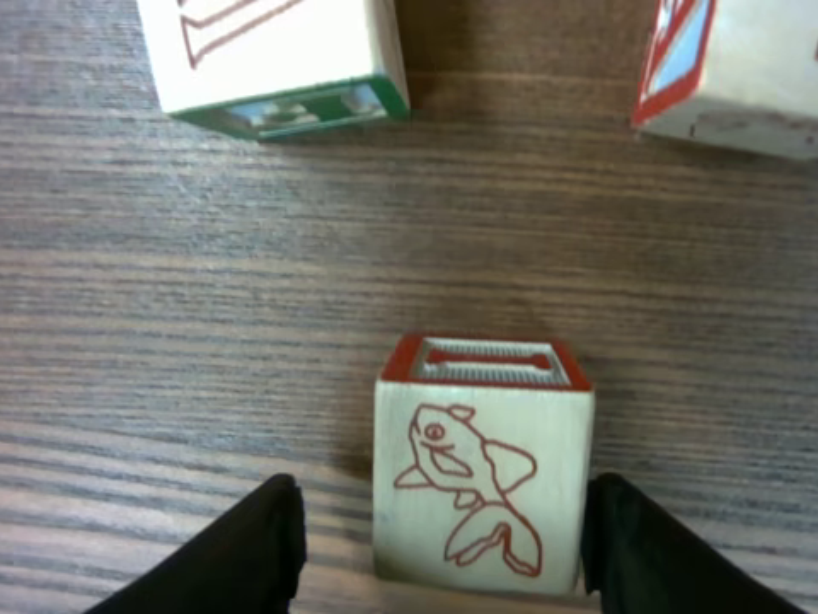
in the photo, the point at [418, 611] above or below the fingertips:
Below.
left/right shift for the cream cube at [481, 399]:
Right 5 millimeters.
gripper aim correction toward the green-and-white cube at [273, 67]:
Left 21 millimeters, then up 69 millimeters.
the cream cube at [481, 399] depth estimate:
79 millimeters.
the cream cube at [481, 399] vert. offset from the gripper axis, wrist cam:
Up 26 millimeters.
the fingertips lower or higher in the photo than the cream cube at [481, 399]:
Lower.
